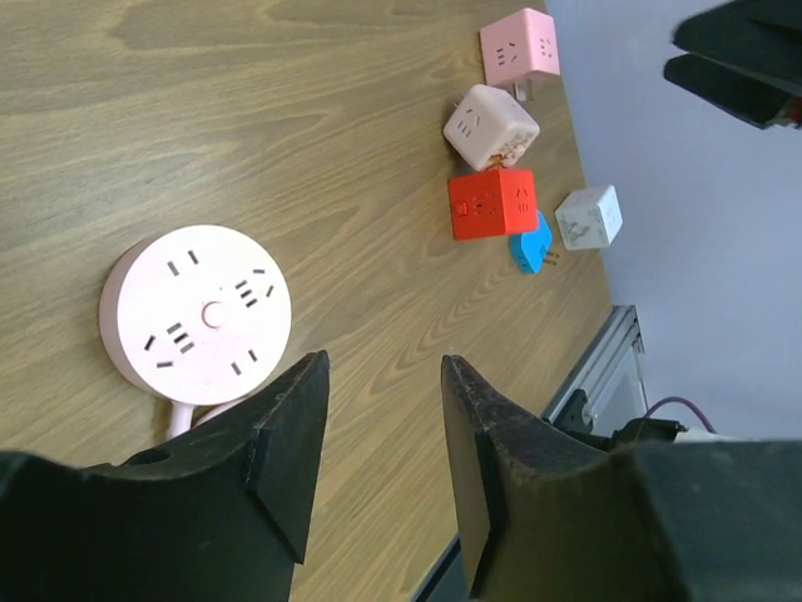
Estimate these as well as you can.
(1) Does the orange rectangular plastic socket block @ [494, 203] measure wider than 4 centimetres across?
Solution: Yes.
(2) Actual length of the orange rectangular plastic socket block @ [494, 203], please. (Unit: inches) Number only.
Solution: 3.2
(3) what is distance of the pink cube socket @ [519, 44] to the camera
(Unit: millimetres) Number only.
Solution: 482
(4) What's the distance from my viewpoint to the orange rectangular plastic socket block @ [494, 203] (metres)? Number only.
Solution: 0.439
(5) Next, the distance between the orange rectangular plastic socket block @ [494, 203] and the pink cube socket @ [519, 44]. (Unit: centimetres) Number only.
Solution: 17.6
